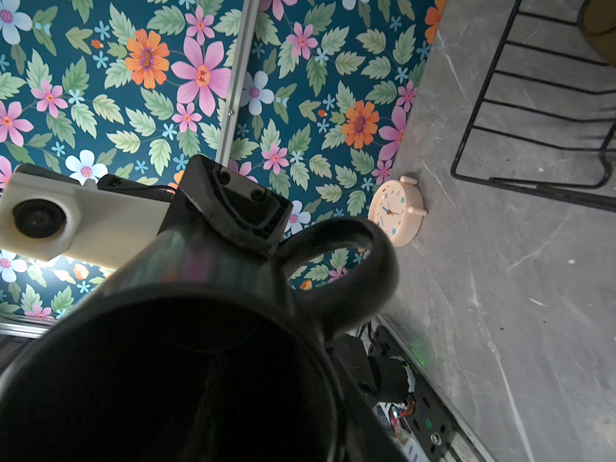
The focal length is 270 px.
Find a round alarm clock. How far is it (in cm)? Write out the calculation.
Location: (394, 212)
Opposite edges: (380, 186), (419, 228)
Apparent size = √((419 - 380)² + (228 - 186)²) = 57 px
Real size ≈ 12.1 cm
Depth = focal length · real size / apparent size = 270 · 12.1 / 57 = 57.3 cm
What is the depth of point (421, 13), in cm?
60.7
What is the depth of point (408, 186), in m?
0.50
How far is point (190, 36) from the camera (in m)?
0.57
